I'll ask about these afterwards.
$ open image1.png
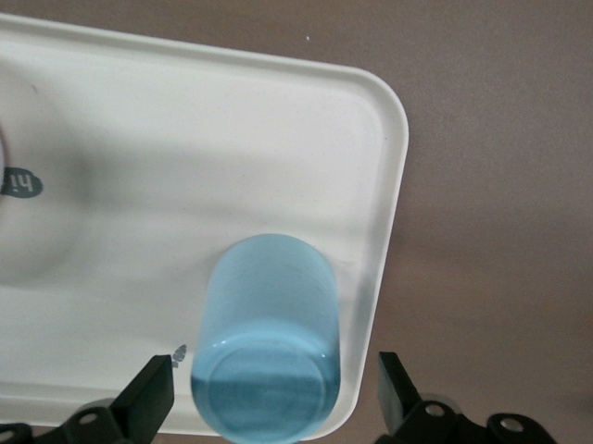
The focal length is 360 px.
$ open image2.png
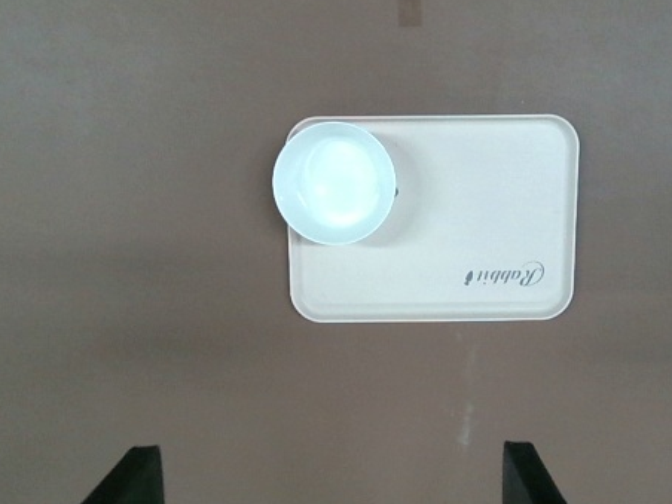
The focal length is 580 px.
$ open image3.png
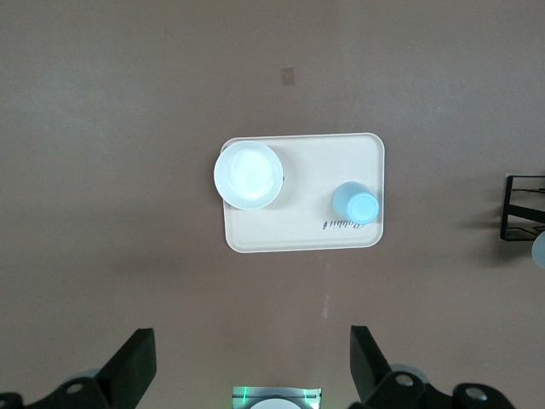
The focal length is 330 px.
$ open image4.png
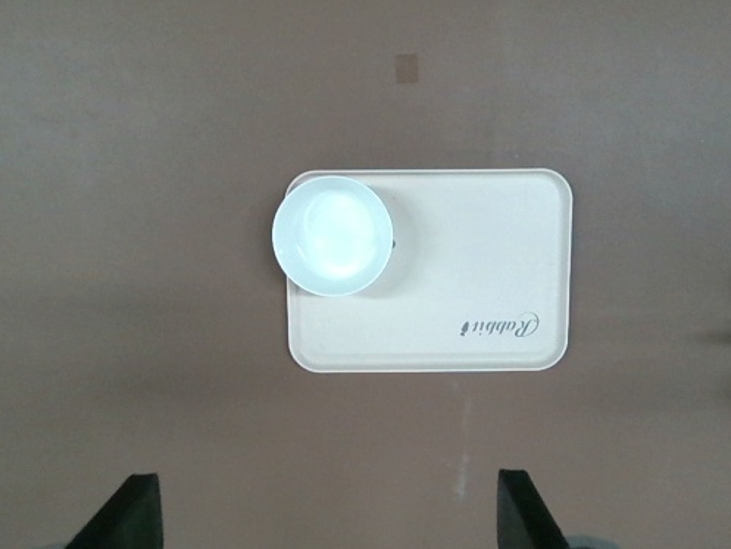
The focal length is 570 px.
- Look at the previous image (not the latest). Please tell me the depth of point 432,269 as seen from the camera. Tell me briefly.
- 66.8 cm from the camera.
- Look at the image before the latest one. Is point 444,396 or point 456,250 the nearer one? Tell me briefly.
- Point 444,396.
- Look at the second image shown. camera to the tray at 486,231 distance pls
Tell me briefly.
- Depth: 60.8 cm.
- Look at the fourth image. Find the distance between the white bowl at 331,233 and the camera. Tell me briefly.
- Around 59.5 cm.
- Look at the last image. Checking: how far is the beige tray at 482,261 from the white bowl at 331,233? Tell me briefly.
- 16.7 cm or so.
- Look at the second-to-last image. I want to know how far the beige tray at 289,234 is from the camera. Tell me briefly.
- Depth: 64.6 cm.
